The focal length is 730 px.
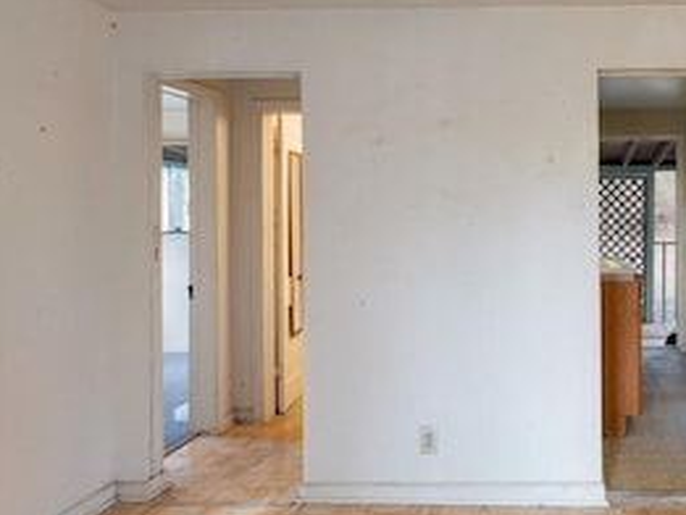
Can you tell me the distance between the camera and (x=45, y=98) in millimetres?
3259

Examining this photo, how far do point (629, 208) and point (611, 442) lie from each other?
14.7 ft

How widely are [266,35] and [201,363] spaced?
2087 millimetres

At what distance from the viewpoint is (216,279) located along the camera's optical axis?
461 cm

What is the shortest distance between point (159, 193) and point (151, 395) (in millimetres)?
922

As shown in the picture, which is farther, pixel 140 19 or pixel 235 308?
pixel 235 308

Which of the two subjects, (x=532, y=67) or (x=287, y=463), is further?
(x=287, y=463)

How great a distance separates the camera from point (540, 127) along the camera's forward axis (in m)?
3.07

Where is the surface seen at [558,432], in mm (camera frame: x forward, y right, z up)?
(3116, 948, -770)

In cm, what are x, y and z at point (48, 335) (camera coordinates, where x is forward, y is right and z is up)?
(331, -108, -29)

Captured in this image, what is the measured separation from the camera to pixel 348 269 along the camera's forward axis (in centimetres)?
335

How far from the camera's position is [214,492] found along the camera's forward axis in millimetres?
3677

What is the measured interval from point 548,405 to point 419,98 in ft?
4.82

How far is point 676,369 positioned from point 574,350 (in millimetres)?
2862

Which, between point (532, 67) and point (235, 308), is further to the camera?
point (235, 308)

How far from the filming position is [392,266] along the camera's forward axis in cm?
329

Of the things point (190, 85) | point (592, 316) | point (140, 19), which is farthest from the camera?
point (190, 85)

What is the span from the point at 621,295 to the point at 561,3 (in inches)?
66.6

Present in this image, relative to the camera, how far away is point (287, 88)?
458cm

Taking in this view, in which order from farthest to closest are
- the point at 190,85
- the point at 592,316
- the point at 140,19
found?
1. the point at 190,85
2. the point at 140,19
3. the point at 592,316

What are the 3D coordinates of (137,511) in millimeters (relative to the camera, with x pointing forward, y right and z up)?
(3566, -811, -1081)

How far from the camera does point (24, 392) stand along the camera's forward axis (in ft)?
10.4

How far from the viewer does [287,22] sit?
11.1ft
